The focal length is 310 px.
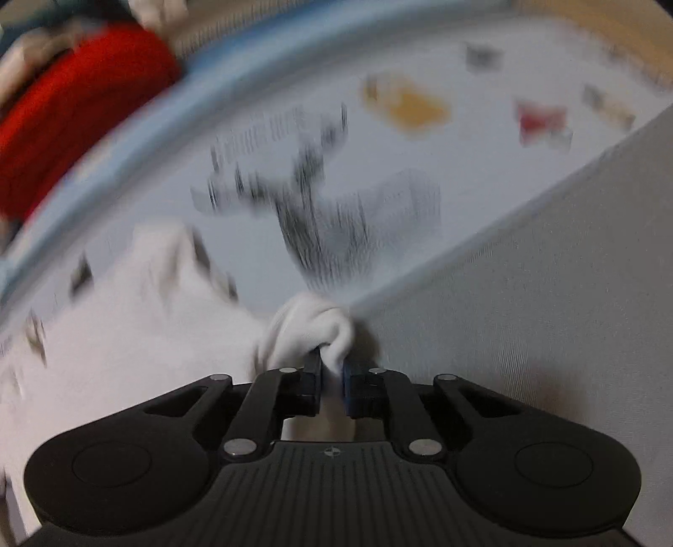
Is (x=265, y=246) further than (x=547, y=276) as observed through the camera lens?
Yes

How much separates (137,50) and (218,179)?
0.477m

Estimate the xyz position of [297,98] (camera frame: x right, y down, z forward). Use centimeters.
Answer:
(-4.6, -23.4, 35.5)

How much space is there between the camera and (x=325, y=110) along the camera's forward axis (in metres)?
0.323

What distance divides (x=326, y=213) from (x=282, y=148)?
11.5 cm

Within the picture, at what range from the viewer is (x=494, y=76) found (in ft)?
0.943

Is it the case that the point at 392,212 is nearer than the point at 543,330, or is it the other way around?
the point at 543,330

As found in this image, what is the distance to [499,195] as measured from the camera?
21.1 cm

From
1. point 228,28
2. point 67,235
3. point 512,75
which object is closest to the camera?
point 512,75

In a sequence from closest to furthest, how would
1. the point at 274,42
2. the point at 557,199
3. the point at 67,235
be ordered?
1. the point at 557,199
2. the point at 67,235
3. the point at 274,42

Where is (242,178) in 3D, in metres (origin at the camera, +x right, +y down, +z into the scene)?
(-0.092, -0.104, 0.300)

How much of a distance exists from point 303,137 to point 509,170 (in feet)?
0.671

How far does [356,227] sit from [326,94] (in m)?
0.221

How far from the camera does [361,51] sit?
0.388 metres

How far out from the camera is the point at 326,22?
0.442m

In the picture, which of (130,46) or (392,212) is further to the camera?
(130,46)

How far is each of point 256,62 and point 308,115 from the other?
0.748ft

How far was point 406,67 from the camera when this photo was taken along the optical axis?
33.5 centimetres

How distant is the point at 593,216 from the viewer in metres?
0.179

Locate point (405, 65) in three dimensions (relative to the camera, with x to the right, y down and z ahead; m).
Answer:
(0.096, -0.283, 0.338)

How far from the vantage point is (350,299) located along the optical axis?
0.206 meters

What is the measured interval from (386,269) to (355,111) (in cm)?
20.2

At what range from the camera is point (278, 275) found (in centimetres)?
23.0
